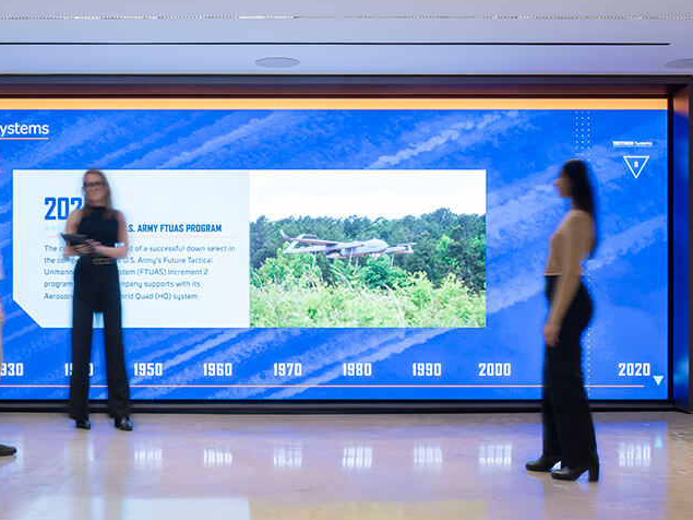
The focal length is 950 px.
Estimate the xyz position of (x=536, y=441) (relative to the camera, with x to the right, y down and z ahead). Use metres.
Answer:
(1.17, 1.12, 5.71)

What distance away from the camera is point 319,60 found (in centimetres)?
684

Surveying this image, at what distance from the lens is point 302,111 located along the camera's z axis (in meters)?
7.50

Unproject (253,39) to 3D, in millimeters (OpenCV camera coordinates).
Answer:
(-562, -1401, 6278)

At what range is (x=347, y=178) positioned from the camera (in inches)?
291

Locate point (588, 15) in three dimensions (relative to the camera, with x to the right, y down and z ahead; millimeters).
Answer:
(1413, -1428, 5402)

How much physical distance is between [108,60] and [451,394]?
342cm

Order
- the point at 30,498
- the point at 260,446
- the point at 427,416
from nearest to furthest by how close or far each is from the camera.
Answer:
the point at 30,498 < the point at 260,446 < the point at 427,416

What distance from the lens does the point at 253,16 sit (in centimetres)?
572

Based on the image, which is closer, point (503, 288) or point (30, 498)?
point (30, 498)

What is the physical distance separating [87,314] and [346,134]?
2268mm

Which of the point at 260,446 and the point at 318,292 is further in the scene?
the point at 318,292

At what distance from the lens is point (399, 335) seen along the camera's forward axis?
23.9ft

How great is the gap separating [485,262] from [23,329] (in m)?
3.50

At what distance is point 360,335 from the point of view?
7356mm

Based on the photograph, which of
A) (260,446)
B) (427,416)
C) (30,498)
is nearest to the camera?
(30,498)

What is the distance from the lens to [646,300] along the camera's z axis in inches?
276

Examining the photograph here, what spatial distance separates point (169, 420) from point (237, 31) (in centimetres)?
280

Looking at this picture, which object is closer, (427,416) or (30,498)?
(30,498)

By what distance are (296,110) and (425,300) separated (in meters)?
1.77

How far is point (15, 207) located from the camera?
7.71m

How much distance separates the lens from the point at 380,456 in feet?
17.7

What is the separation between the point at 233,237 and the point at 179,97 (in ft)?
3.76
